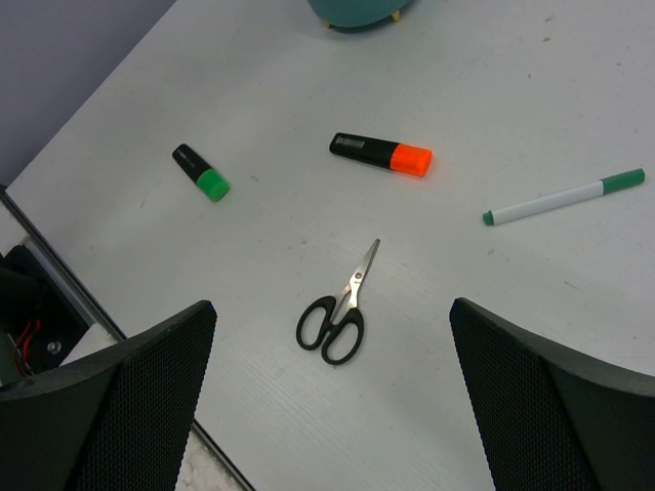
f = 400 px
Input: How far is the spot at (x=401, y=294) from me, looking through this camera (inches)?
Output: about 13.4 inches
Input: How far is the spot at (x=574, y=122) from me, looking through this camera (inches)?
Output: about 13.7 inches
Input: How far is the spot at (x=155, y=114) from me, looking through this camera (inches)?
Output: about 22.1 inches
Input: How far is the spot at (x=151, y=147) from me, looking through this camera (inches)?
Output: about 21.1 inches
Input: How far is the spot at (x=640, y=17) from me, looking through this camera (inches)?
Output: about 14.4 inches
